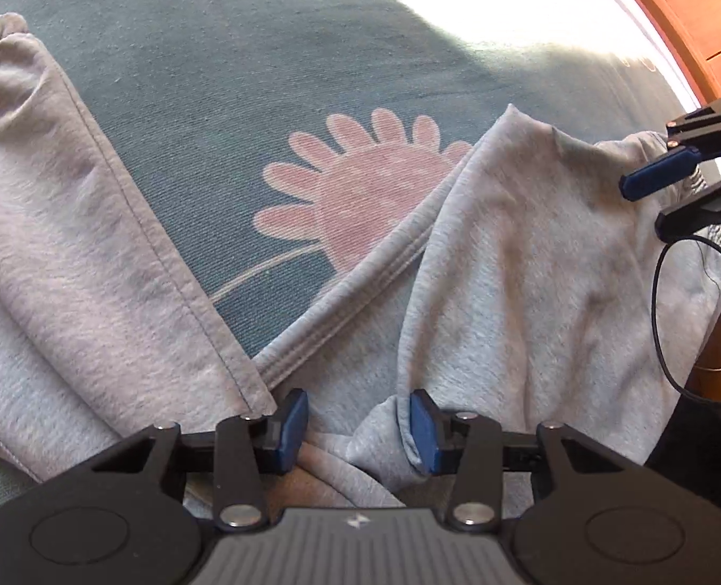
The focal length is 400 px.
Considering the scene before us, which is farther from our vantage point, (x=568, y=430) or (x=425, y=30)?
(x=425, y=30)

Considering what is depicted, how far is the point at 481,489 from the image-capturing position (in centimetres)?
6.6

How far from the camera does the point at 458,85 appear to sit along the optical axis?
24.6 cm

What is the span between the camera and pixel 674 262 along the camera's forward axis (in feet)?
1.041

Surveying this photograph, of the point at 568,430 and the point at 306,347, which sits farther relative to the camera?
the point at 306,347

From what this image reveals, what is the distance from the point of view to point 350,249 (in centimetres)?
18.9

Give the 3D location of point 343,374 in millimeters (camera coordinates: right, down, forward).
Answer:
(-7, 36, 171)

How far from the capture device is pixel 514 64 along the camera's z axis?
27.5cm

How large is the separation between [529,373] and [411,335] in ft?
0.303

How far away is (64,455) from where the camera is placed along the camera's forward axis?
0.115 metres

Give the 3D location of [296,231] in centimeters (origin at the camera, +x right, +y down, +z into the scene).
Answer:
(-3.0, -2.8, 18.1)

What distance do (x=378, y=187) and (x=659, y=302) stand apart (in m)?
0.283

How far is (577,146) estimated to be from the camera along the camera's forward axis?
245mm

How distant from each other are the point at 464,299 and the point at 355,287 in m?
0.052

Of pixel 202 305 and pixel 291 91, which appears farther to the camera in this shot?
pixel 291 91

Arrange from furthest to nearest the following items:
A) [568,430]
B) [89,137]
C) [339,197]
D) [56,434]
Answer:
[339,197] → [89,137] → [56,434] → [568,430]

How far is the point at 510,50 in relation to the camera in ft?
0.908

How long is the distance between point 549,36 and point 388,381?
383mm

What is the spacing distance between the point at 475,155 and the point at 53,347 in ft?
0.760

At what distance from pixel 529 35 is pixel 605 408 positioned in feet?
1.109

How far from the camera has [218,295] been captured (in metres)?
0.162

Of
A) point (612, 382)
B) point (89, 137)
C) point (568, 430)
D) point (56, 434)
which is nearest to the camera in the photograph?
point (568, 430)

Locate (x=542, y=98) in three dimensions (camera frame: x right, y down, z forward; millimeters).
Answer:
(153, -164, 278)
